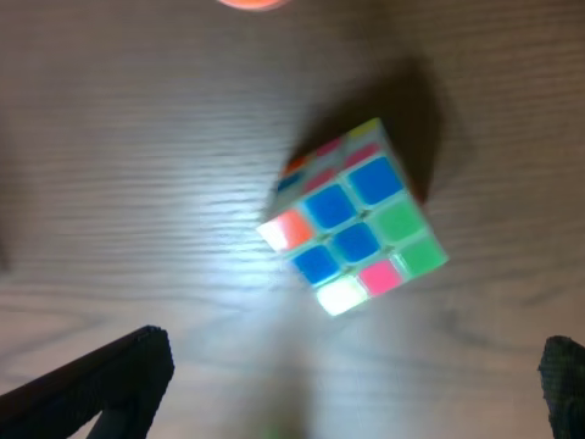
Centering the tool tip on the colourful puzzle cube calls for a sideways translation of 0.1 in left.
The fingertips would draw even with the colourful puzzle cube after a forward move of 2.6 in.
